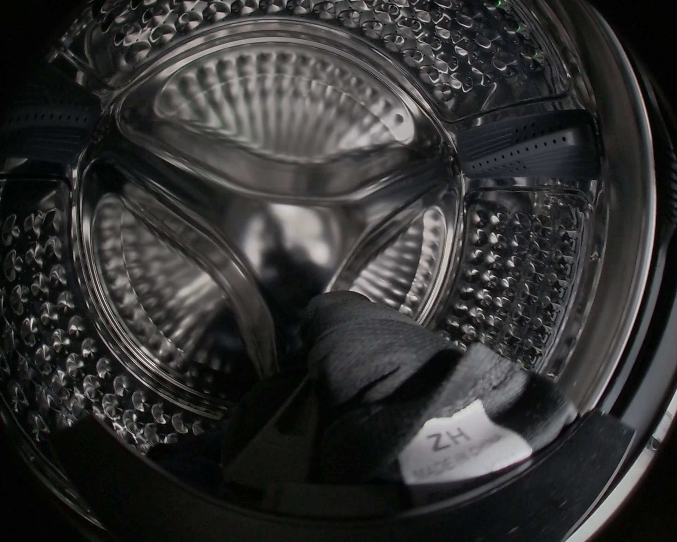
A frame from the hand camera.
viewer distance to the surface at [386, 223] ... 188 millimetres
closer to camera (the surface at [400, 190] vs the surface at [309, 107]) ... the surface at [309, 107]
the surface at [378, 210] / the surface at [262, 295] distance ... 136 millimetres
